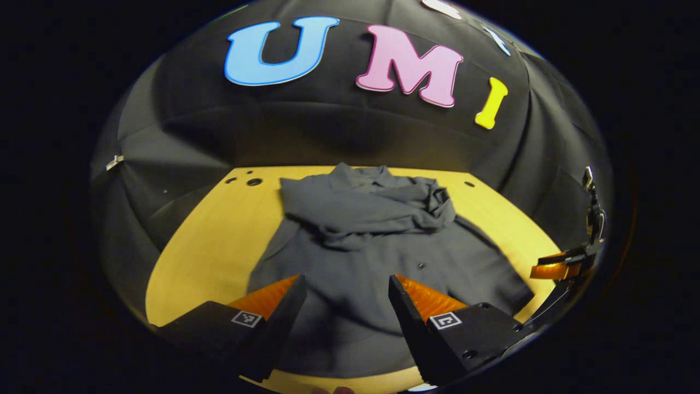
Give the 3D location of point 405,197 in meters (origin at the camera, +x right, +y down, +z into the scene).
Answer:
(0.116, -0.008, 0.349)

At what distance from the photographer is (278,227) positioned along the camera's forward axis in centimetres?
32.3

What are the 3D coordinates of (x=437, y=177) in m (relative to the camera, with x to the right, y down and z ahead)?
(0.358, -0.108, 0.642)

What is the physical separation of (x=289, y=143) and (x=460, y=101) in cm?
64.0

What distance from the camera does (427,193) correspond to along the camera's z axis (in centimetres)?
34.1

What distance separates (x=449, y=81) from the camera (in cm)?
38.4

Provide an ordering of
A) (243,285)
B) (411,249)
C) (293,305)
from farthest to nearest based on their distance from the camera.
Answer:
(411,249) > (243,285) > (293,305)

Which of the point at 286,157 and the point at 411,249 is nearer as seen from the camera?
the point at 411,249

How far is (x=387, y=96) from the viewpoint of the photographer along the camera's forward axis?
0.432 m

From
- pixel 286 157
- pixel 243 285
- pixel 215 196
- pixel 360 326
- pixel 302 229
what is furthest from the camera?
pixel 286 157

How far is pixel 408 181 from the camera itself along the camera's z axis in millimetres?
552

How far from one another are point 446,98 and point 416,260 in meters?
0.582

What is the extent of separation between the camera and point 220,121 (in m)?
0.397

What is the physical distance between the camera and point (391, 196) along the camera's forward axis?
358mm

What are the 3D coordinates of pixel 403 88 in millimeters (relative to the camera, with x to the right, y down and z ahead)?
(164, -385, 412)

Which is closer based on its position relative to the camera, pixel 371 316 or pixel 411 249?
pixel 371 316

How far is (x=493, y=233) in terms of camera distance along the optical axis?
37.5 centimetres

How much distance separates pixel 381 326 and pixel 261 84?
64.6 cm

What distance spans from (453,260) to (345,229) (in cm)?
20.6

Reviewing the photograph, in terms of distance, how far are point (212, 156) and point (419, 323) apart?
75.3 centimetres

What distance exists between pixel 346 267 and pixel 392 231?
0.109 metres

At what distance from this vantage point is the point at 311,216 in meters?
0.314

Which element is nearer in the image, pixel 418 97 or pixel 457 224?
pixel 457 224
